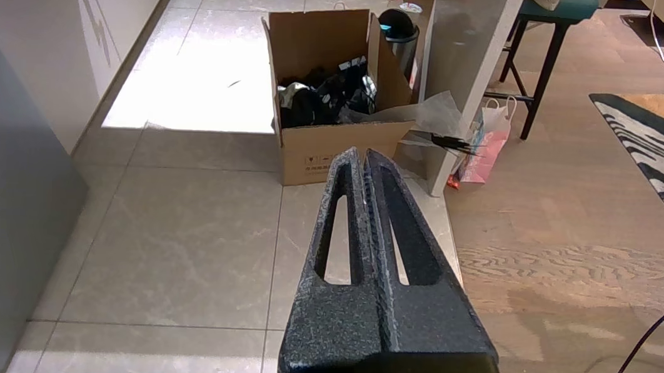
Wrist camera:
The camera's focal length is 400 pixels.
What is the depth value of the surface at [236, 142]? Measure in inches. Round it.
It's about 63in away.
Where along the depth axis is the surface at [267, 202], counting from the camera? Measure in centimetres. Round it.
The surface at [267, 202] sits about 143cm away.
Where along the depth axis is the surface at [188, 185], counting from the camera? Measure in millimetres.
The camera is 1453mm from the surface at [188, 185].
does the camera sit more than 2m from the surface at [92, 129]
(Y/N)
N
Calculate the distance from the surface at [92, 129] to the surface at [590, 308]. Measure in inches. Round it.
Estimated: 74in.
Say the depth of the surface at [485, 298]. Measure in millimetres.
Its depth is about 1256mm.
